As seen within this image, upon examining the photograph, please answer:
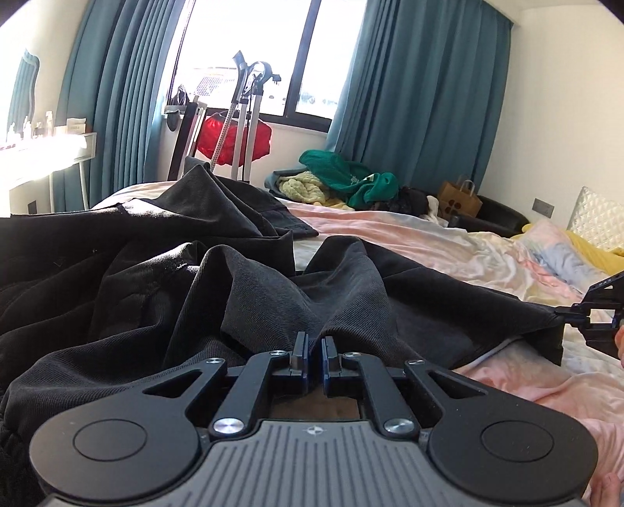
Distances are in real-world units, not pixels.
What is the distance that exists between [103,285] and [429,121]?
2147 millimetres

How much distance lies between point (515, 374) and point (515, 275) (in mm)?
520

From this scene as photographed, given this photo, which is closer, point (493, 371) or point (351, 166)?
point (493, 371)

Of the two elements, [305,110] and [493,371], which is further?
[305,110]

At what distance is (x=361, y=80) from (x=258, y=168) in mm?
884

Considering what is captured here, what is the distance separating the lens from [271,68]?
919 mm

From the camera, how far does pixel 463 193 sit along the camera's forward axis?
1762 millimetres

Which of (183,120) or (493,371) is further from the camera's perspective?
(183,120)

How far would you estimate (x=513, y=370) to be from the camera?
32.0 cm

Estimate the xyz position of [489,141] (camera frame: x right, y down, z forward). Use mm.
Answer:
(1418, -1069, 1906)

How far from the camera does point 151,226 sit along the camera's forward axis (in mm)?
254

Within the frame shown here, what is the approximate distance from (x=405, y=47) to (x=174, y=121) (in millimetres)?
1587

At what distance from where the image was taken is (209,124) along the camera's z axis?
3.970ft

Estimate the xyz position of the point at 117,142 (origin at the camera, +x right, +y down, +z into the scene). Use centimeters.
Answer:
(-122.0, -80.0, 136.0)

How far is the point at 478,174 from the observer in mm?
2043

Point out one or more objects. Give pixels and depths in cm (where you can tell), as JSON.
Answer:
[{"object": "paper bag", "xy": [460, 199], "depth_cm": 178.7}, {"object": "yellow pillow", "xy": [592, 249]}, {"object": "pastel bed sheet", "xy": [449, 241], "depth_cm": 77.3}, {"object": "garment steamer stand", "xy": [245, 117], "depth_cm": 116.7}]

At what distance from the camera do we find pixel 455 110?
1759 millimetres

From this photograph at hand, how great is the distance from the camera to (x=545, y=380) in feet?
1.014
